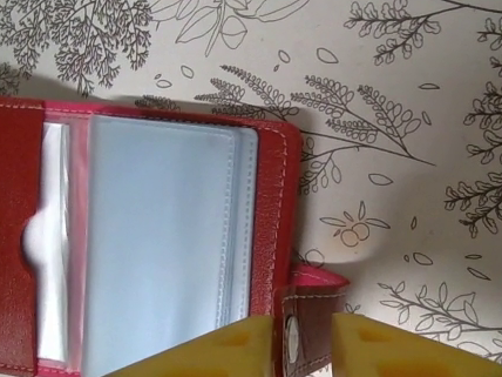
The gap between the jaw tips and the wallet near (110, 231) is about 89 millimeters.
